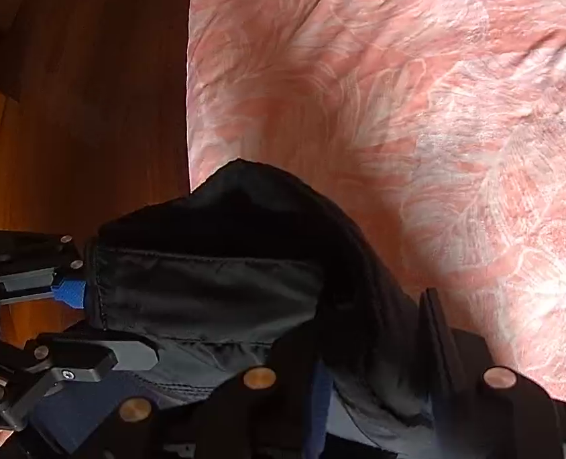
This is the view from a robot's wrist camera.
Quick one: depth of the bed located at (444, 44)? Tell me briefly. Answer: Looks like 42.7 centimetres.
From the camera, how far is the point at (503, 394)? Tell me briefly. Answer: The point at (503, 394) sits about 6.7 centimetres away.
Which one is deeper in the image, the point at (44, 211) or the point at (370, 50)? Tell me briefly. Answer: The point at (44, 211).
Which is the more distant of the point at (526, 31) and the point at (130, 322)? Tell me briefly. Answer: The point at (526, 31).
